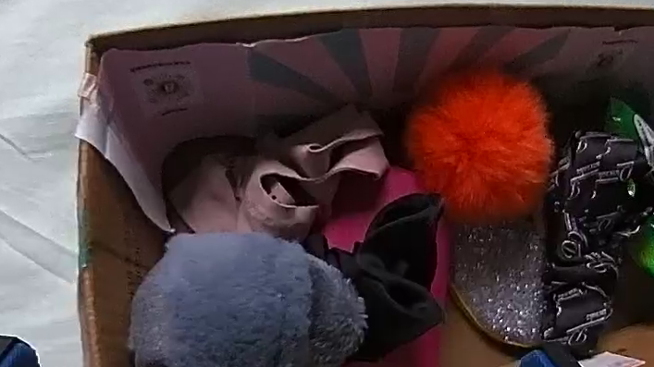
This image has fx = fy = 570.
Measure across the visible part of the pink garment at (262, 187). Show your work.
Actual size ≈ 10.2 cm
Endpoints: (171, 209), (386, 158)
Size in pixels = sqrt((386 - 171)^2 + (209 - 158)^2) = 221 px
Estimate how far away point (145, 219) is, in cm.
24.1
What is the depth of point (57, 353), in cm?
25.5
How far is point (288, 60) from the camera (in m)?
0.23
